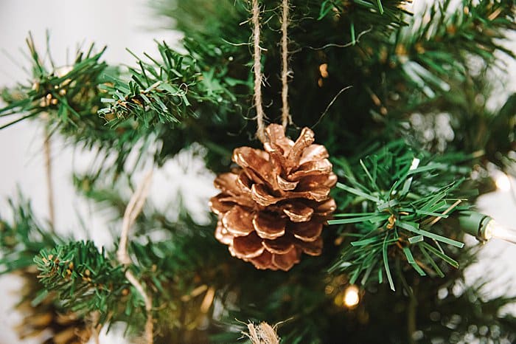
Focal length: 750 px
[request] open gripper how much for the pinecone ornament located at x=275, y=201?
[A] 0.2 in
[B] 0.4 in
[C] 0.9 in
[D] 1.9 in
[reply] D
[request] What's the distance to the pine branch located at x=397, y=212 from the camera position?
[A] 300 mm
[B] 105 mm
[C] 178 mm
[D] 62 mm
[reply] A
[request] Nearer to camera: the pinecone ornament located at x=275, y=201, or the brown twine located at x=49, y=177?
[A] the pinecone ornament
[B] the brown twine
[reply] A
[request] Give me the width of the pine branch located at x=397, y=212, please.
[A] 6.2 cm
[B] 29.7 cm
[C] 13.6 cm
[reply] A
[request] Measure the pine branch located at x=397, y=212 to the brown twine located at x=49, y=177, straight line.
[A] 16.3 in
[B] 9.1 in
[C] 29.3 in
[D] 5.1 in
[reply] B
